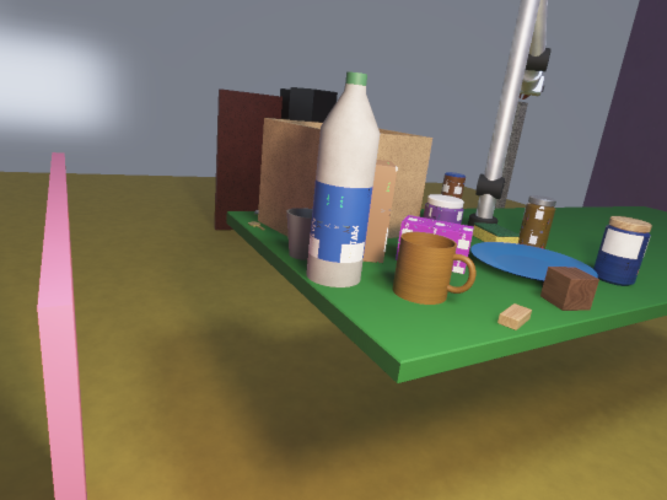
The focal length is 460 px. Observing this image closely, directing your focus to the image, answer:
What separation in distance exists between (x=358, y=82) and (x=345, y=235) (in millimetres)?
216

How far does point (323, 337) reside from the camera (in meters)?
1.988

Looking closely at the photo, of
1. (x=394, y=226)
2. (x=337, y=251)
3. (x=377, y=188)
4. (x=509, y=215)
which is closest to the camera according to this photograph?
(x=337, y=251)

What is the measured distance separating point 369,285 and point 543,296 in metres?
0.295

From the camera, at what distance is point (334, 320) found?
65.2 cm

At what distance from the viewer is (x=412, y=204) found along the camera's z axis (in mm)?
1022

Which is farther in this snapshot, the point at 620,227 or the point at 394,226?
the point at 394,226

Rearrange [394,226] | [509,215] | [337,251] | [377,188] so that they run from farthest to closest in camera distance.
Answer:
[509,215]
[394,226]
[377,188]
[337,251]

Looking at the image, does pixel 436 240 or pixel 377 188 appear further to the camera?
pixel 377 188

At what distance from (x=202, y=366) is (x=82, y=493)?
1359mm

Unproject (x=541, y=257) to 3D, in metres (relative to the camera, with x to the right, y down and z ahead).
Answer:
(0.442, 0.016, 0.973)

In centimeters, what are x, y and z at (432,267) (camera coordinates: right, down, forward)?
(14.4, 2.5, 66.7)

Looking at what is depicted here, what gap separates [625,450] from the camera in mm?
1475

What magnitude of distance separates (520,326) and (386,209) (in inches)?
11.80

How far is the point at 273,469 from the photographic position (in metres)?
1.258

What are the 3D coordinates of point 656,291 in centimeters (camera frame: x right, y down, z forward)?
(61.4, 7.9, 85.9)

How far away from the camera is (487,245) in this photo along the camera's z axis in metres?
0.991

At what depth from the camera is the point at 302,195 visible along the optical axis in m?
0.881

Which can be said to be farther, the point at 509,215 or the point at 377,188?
the point at 509,215

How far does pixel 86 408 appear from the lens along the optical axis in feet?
4.658

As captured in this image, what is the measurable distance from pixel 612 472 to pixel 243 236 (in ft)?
4.285

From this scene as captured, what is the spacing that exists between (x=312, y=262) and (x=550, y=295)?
391 millimetres

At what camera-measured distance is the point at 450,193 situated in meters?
1.141
